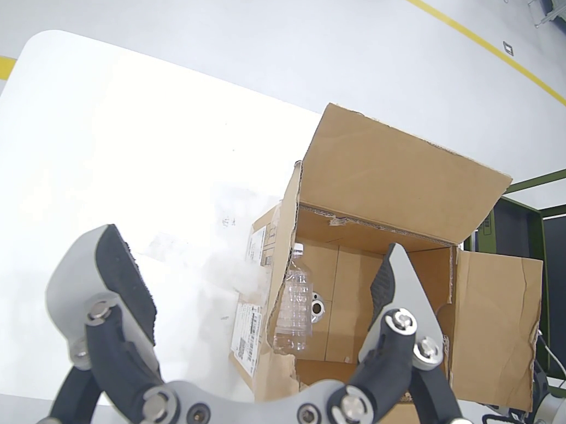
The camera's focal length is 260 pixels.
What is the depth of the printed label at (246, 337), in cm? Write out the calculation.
True span ≈ 8.5 cm
Edge pixels: (242, 366), (251, 304)
Apparent span = √((251 - 242)² + (366 - 304)²) = 63 px
Depth = focal length · true span / apparent span = 260 · 8.5 / 63 = 35.1 cm
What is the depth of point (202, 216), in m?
0.461
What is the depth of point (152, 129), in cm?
45.7
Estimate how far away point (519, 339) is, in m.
0.358
